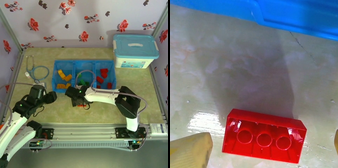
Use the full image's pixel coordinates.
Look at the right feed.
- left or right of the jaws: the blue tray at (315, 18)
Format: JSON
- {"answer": "right"}
